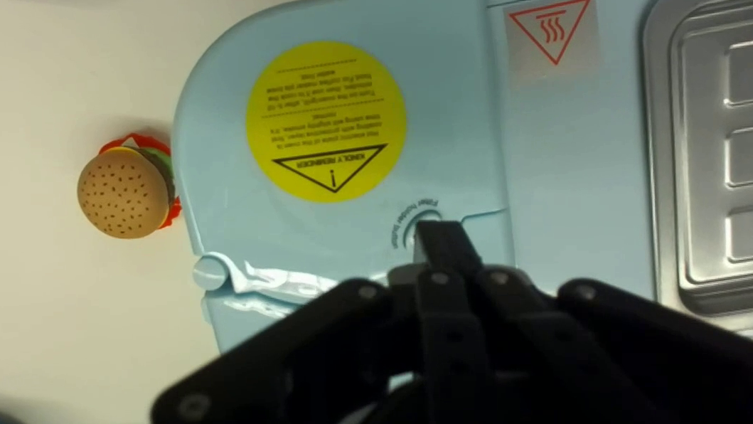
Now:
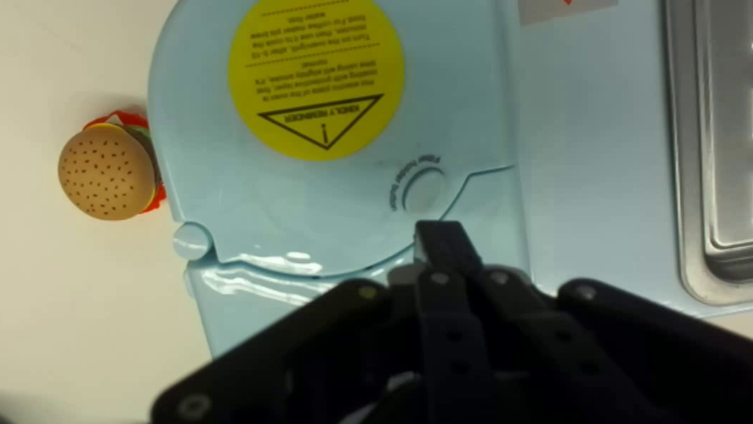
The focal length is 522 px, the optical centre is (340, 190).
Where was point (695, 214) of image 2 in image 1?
[671, 252]
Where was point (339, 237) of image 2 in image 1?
[345, 270]
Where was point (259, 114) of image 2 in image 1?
[274, 160]
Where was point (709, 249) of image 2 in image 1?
[683, 284]
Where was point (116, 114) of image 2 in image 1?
[131, 136]
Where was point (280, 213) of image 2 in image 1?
[291, 248]
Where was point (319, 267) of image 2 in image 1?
hidden
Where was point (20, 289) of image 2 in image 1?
[37, 301]
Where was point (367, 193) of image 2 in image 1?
[371, 231]
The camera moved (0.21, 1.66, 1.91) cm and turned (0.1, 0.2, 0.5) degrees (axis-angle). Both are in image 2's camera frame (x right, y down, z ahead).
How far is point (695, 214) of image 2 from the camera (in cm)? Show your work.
Match in image 1: (671, 252)
Lens distortion: small
With the camera's turn undone = (671, 252) rotated by (-0.1, -0.2, -0.5) degrees = (669, 250)
Disparity in y = 250 − 214 = 36 px
Pixels from centre = 250 − 190 = 60 px
Depth = (focal length × move down − pixels from centre × move ahead) / disparity = (522 × 1.66 − 60 × 1.91) / 36 = (866.52 − 114.6) / 36 = 751.92 / 36 = 20.9 cm
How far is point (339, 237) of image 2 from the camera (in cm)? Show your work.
Match in image 1: (345, 270)
Lens distortion: small
With the camera's turn undone = (345, 270) rotated by (-0.1, -0.2, -0.5) degrees = (344, 271)
Disparity in y = 271 − 237 = 34 px
Pixels from centre = 271 − 190 = 81 px
Depth = (focal length × move down − pixels from centre × move ahead) / disparity = (522 × 1.66 − 81 × 1.91) / 34 = (866.52 − 154.71) / 34 = 711.81 / 34 = 20.9 cm
